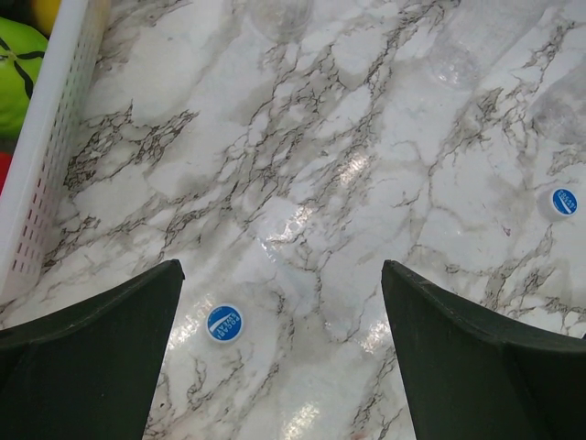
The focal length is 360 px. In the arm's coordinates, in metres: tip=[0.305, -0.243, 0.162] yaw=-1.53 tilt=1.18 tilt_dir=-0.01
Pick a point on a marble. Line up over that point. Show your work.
Marble: pixel (284, 169)
Going straight down, the gripper lands at: (266, 301)
Gap right in the picture ≈ 0.014 m
Gap up in the picture ≈ 0.113 m
Picture right, in the arm's axes = (cos(yaw), sin(yaw)) = (cos(-1.53), sin(-1.53)) = (0.041, -0.999)
Picture up, in the arm's axes = (-sin(yaw), cos(yaw)) = (0.999, 0.041)
Move = gap right × picture right + gap up × picture up = 0.014 × (0.041, -0.999) + 0.113 × (0.999, 0.041) = (0.113, -0.009) m
New position = tip + move = (0.305, -0.243) + (0.113, -0.009) = (0.418, -0.252) m
Distance to move = √(0.113² + (-0.009)²) = 0.113 m
Lined up to begin with (within 0.02 m)? 0.113 ≥ 0.02, so no
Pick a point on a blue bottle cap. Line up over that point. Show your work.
Blue bottle cap: pixel (224, 323)
Going straight down, the gripper lands at: (266, 301)
Gap right in the picture ≈ -0.031 m
Gap up in the picture ≈ -0.018 m
Picture right, in the arm's axes = (cos(yaw), sin(yaw)) = (cos(-1.53), sin(-1.53)) = (0.041, -0.999)
Picture up, in the arm's axes = (-sin(yaw), cos(yaw)) = (0.999, 0.041)
Move = gap right × picture right + gap up × picture up = -0.031 × (0.041, -0.999) + (-0.018) × (0.999, 0.041) = (-0.019, 0.030) m
New position = tip + move = (0.305, -0.243) + (-0.019, 0.030) = (0.286, -0.213) m
Distance to move = √((-0.019)² + 0.030²) = 0.036 m
Lined up to begin with (within 0.02 m)? 0.036 ≥ 0.02, so no
